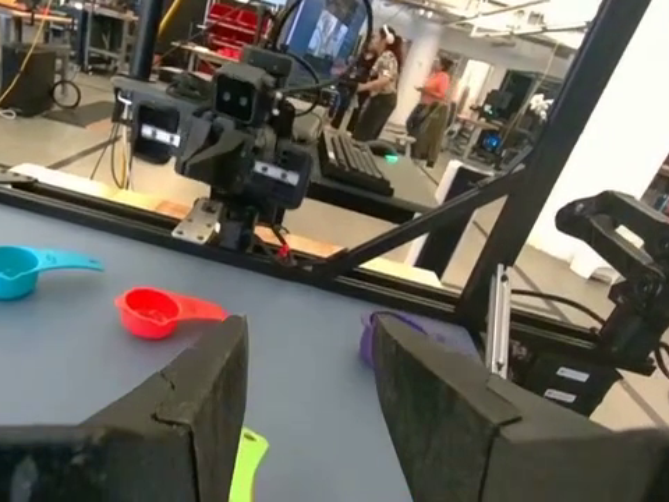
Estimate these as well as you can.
| the handle at <57, 260> distance along gripper axis | 35.3 cm |
| the handle at <57, 260> L-R distance from jaws | 23.9 cm to the left |
